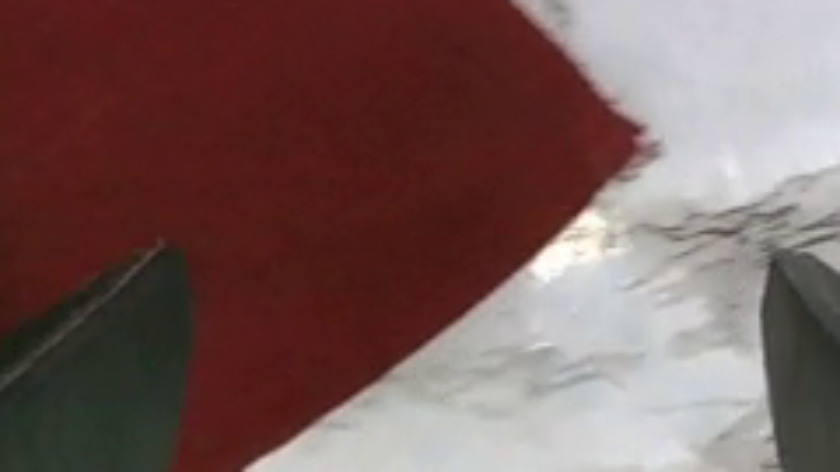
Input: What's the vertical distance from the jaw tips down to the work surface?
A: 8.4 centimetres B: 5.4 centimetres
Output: B
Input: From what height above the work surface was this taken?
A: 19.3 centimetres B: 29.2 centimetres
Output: A
